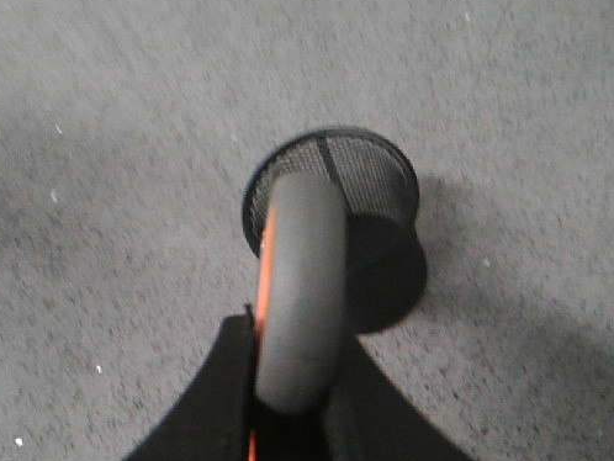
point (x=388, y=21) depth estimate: 46.7 centimetres
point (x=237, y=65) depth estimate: 48.5 centimetres
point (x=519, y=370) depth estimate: 33.3 centimetres
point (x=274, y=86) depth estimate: 46.5 centimetres
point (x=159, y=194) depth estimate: 44.4 centimetres
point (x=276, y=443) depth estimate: 8.8 centimetres
